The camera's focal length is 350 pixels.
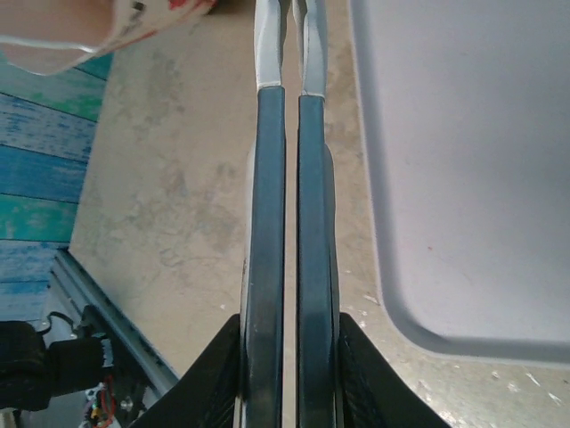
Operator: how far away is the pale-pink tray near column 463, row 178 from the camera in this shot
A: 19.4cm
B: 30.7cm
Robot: A: 19.4cm
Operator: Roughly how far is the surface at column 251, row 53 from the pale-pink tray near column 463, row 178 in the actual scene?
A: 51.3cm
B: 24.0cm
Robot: B: 24.0cm
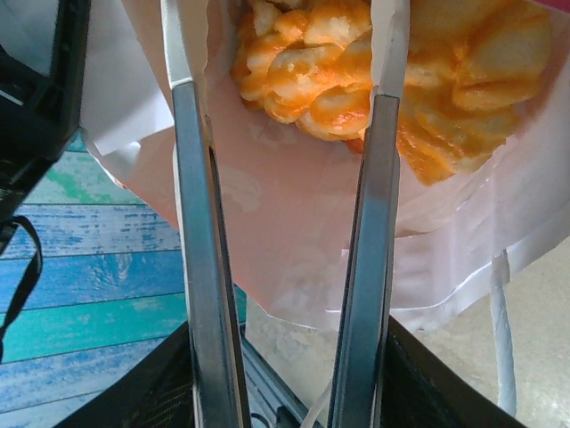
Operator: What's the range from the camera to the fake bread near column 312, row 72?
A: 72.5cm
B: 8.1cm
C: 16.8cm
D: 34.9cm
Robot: C: 16.8cm
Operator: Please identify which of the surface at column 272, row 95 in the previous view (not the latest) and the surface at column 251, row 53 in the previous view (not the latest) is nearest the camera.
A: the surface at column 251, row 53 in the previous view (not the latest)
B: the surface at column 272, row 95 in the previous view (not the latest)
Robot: B: the surface at column 272, row 95 in the previous view (not the latest)
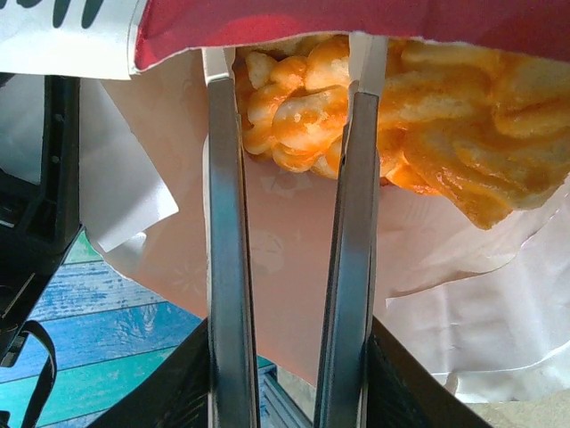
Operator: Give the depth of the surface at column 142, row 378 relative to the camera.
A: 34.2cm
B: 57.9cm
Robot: B: 57.9cm
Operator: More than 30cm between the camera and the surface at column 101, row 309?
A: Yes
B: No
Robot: A: Yes
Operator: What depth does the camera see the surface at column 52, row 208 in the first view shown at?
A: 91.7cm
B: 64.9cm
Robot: B: 64.9cm
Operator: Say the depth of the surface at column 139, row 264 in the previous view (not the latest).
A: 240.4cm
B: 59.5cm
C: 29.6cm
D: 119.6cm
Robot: B: 59.5cm
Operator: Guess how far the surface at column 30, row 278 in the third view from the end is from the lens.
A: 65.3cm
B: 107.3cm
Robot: A: 65.3cm
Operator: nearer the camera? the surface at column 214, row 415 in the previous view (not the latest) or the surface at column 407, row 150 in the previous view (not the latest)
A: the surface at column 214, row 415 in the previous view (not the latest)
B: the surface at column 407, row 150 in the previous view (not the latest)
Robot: A: the surface at column 214, row 415 in the previous view (not the latest)
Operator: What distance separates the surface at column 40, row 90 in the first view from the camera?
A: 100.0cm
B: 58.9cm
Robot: B: 58.9cm
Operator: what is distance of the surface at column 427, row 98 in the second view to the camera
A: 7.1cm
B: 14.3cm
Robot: B: 14.3cm
